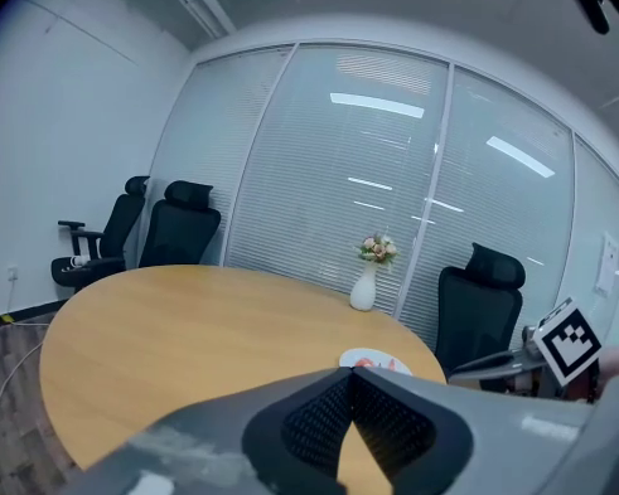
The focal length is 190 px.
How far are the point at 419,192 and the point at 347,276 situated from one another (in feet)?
1.914

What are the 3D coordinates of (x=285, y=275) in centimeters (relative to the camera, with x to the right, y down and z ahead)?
(-13.7, 15.5, 107.5)

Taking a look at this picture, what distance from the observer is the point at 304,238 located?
3.427ft

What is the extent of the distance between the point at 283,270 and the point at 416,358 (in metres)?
0.827

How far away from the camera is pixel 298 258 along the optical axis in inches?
41.49

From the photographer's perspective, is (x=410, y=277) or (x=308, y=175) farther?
(x=308, y=175)

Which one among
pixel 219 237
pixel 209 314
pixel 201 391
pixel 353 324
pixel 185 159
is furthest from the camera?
pixel 185 159

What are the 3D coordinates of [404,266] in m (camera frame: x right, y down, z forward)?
(0.478, 0.091, 0.884)

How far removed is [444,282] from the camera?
2.160 feet

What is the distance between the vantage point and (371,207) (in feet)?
3.081

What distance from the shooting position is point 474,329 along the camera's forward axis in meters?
0.586

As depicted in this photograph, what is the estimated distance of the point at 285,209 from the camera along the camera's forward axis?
1.078 meters

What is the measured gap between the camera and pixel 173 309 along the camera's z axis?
0.404 m

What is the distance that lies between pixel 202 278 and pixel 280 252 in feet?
1.581

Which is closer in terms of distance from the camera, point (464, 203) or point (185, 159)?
point (464, 203)

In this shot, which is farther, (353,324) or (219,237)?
(219,237)

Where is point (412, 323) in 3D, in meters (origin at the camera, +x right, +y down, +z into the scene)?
(0.539, 0.398, 0.856)

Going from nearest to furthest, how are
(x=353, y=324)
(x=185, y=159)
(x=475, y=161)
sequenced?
1. (x=353, y=324)
2. (x=475, y=161)
3. (x=185, y=159)

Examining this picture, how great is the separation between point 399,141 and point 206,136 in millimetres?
1298

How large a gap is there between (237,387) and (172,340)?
16.1 cm

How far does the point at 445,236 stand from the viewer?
818mm

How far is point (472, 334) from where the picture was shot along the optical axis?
0.584 meters

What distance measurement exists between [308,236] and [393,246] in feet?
1.620
